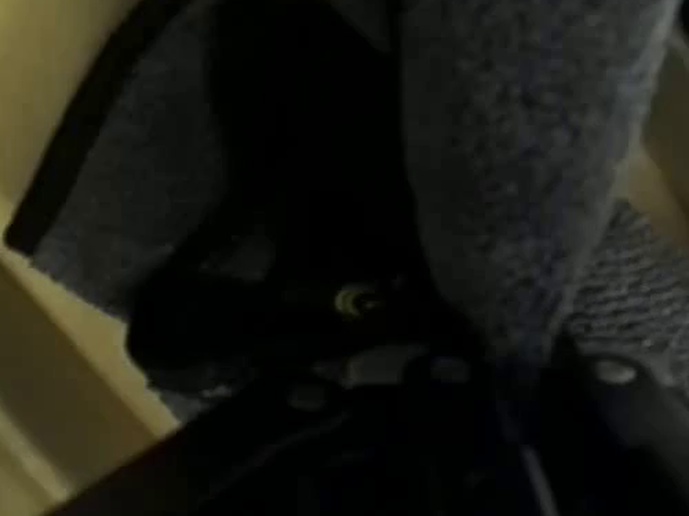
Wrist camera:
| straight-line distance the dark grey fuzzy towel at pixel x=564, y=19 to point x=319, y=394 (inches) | 2.1 |
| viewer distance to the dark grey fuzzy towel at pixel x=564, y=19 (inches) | 4.7 |
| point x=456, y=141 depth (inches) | 5.0 |
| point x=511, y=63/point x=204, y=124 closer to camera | point x=511, y=63 |
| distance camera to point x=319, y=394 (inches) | 4.8 |
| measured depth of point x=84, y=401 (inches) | 8.1 |
